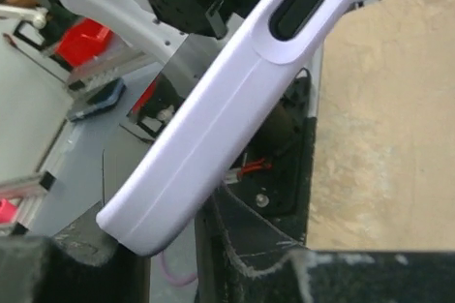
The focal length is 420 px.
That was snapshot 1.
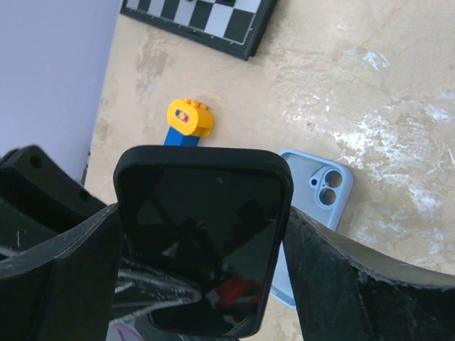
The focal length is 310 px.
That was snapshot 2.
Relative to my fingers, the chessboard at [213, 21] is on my right.
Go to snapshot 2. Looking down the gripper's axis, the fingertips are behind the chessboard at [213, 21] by 32 cm.
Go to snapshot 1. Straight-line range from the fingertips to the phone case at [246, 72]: 9 cm.
